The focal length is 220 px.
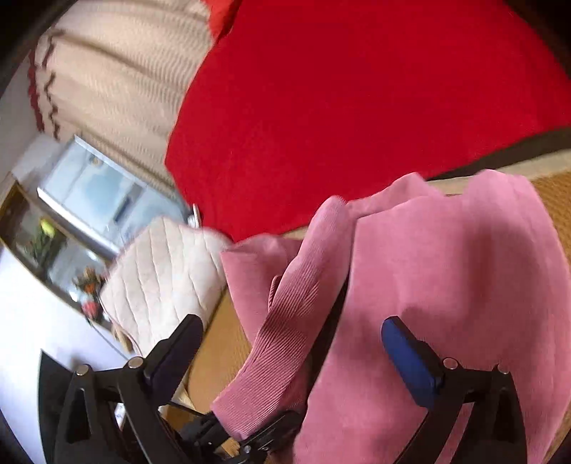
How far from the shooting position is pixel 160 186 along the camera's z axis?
1.028 meters

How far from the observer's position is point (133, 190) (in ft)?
3.211

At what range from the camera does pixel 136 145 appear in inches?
32.50

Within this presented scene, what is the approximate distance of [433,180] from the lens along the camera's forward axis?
10.53 inches

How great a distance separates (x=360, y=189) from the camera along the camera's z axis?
362 mm

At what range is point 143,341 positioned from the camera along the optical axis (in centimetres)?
50.9

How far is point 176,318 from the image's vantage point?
20.33 inches

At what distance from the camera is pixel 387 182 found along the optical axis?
0.322m

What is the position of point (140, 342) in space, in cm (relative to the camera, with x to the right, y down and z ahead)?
(-45.4, 28.2, 51.4)

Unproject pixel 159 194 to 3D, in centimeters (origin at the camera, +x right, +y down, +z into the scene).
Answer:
(-72.5, -30.9, 105.4)
